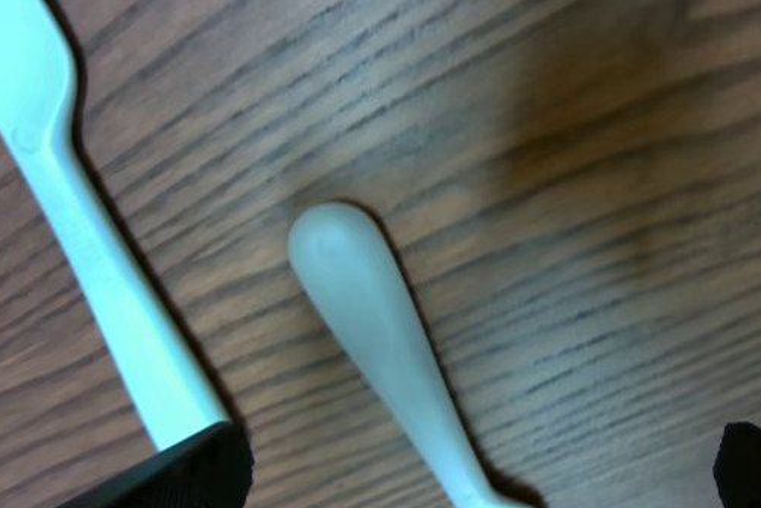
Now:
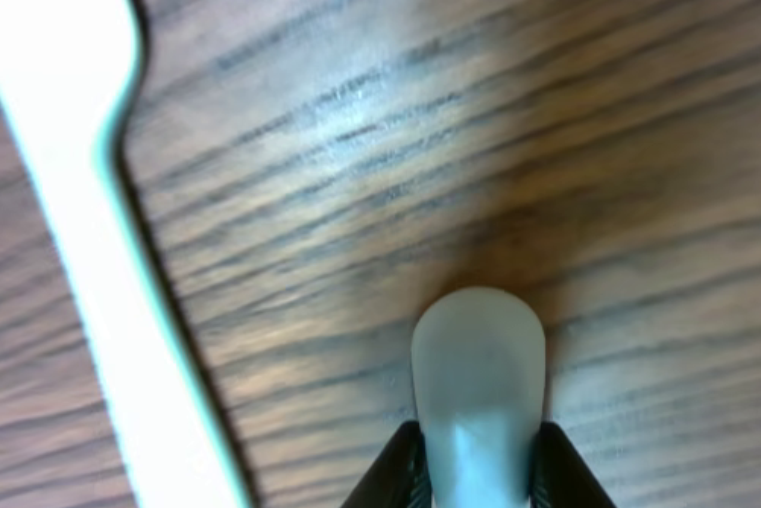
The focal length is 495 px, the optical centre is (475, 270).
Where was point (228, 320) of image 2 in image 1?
[176, 271]
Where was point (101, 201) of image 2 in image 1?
[71, 185]
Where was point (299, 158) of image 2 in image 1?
[207, 136]
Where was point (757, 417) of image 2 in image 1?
[598, 301]
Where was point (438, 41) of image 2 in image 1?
[286, 38]
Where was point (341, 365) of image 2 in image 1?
[266, 298]
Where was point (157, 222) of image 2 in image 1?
[116, 198]
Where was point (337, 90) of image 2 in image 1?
[226, 81]
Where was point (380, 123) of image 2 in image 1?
[260, 102]
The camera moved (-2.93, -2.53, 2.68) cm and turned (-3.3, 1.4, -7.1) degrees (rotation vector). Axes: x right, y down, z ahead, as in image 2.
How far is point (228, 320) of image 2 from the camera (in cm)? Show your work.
In image 1: (176, 271)
Lens distortion: small
Without the rotation = (176, 271) rotated by (3.3, -1.4, 7.1) degrees = (162, 204)
Disparity in y = 204 − 320 = -116 px
Pixels from centre = 204 − 270 = -66 px
Depth = (focal length × move down − pixels from centre × move ahead) / disparity = (495 × (-2.53) − (-66) × 2.68) / (-116) = (-1252.35 − (-176.88)) / (-116) = -1075.47 / (-116) = 9.3 cm
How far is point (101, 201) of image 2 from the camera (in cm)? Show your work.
In image 1: (71, 185)
Lens distortion: small
Without the rotation = (71, 185) rotated by (3.3, -1.4, 7.1) degrees = (60, 101)
Disparity in y = 101 − 201 = -100 px
Pixels from centre = 101 − 270 = -169 px
Depth = (focal length × move down − pixels from centre × move ahead) / disparity = (495 × (-2.53) − (-169) × 2.68) / (-100) = (-1252.35 − (-452.92)) / (-100) = -799.43 / (-100) = 8.0 cm
